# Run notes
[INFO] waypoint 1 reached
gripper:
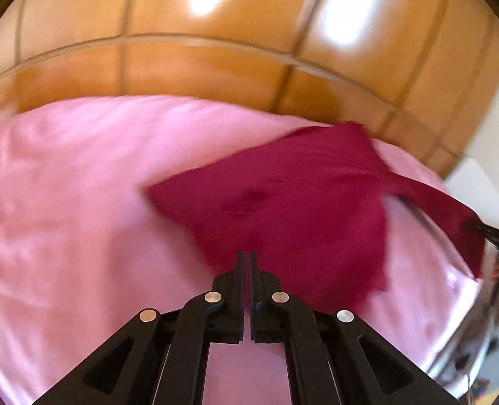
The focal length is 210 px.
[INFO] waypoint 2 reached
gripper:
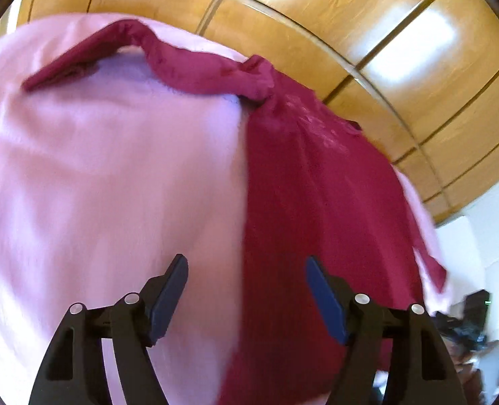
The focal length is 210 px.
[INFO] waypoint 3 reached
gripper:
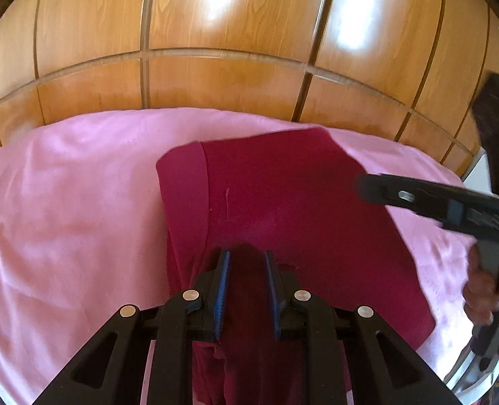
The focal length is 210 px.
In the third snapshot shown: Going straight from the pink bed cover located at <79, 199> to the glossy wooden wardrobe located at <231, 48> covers 43.7 cm.
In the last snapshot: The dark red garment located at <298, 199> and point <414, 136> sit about 71.2 cm from each other.
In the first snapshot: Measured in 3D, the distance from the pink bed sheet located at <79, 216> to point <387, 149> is 66.7 cm.
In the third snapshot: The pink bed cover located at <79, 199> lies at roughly 19.0 cm from the camera.
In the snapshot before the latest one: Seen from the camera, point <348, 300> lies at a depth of 7.4 cm.
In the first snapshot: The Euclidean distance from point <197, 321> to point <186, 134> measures 24.2 cm.
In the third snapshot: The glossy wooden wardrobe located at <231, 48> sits 38.5 cm from the camera.
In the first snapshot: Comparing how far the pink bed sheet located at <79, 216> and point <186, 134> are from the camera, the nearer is the pink bed sheet located at <79, 216>.
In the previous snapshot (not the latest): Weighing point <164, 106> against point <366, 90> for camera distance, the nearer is point <164, 106>.
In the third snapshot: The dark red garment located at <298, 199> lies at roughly 17.2 cm from the camera.
